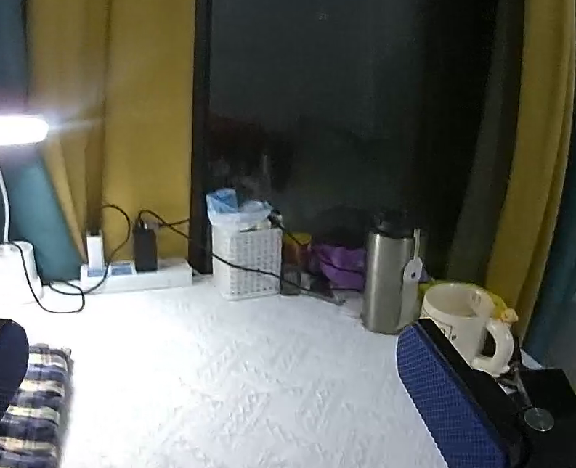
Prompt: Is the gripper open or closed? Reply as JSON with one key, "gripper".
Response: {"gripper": "open"}

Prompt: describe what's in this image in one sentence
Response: A white-covered table in front of a dark window with yellow and teal curtains, holding a steel flask, a cream mug, a white basket, a power strip with plugs and cables, and a folded plaid cloth, with dark blue gripper fingers at the left and right edges.

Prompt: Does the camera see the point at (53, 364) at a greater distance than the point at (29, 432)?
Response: yep

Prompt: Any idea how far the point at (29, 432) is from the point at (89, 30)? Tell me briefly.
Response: About 21.6 inches apart.

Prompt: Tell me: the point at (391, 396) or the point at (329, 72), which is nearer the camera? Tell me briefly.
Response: The closer one is the point at (391, 396).

